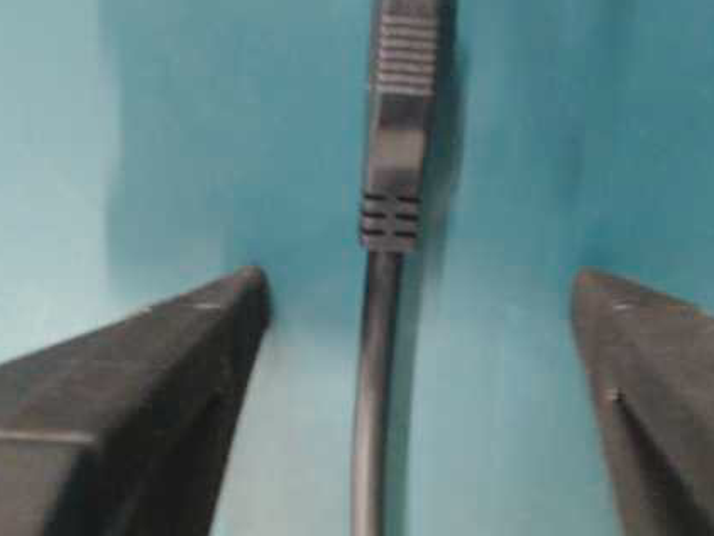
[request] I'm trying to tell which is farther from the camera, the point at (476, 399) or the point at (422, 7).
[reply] the point at (476, 399)
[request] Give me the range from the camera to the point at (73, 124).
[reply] 6.1 inches
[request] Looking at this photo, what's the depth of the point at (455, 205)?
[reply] 6.2 inches
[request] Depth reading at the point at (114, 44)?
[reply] 5.9 inches
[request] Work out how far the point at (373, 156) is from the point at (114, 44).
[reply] 1.6 inches
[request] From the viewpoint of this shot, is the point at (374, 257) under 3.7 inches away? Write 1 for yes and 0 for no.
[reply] 0
